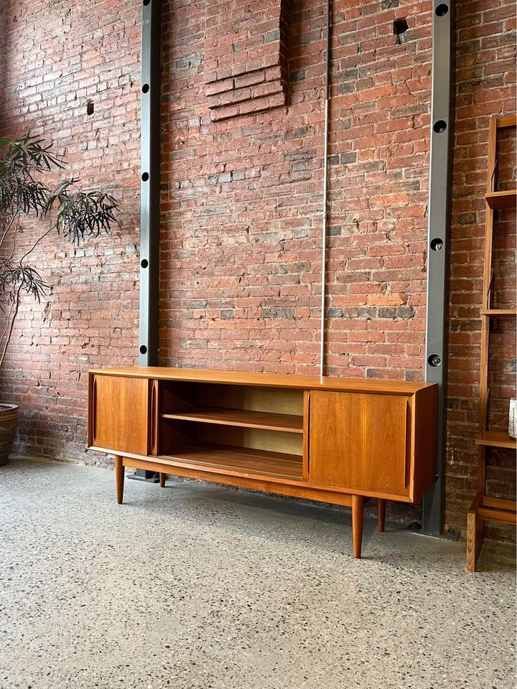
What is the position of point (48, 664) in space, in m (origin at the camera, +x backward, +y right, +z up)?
(-1.85, -0.76, -1.16)

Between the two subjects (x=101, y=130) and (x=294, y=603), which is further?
(x=101, y=130)

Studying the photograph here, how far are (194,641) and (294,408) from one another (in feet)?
5.81

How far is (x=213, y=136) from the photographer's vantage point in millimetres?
3969

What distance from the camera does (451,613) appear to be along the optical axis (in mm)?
2240

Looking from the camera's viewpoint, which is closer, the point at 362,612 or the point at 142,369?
the point at 362,612

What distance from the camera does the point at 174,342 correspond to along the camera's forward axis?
419cm

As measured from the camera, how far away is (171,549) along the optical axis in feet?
9.37

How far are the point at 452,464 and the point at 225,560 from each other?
148 cm

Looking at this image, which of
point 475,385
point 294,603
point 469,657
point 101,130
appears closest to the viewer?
point 469,657

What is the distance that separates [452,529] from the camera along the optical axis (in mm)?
3115

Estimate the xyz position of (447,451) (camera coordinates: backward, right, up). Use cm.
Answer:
(-314, 116, -66)

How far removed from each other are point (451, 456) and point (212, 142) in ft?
9.37

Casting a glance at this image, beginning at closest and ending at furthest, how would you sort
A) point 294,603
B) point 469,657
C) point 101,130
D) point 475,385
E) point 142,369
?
1. point 469,657
2. point 294,603
3. point 475,385
4. point 142,369
5. point 101,130

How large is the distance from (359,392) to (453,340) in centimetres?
82

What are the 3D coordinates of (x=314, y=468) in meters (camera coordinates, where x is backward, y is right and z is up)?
(-2.84, 0.31, -0.69)

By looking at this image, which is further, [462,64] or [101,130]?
[101,130]

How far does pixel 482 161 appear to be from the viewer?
3033 mm

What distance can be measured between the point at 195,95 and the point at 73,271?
192 cm

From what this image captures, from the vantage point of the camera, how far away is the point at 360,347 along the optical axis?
3402 millimetres

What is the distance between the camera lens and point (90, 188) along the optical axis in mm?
4625

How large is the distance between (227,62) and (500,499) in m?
3.44

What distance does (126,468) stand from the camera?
438 cm
